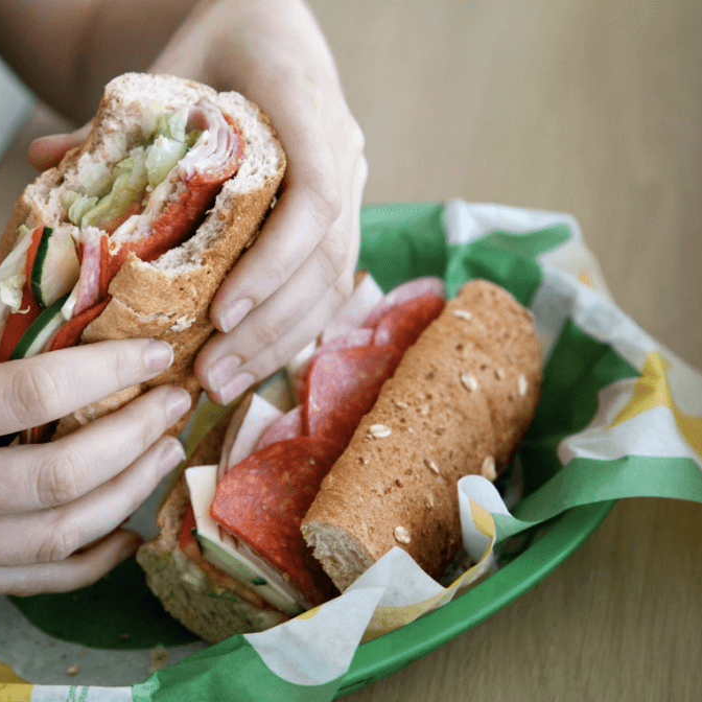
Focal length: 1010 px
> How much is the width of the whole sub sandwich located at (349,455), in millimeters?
82 millimeters
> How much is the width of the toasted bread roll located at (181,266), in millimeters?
68 millimeters
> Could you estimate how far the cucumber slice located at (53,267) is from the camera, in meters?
0.280 meters
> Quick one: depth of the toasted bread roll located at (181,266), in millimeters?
288 millimeters
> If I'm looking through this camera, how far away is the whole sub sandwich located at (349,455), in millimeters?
309 millimeters
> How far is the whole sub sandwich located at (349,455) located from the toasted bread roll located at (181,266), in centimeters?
7.8 centimeters
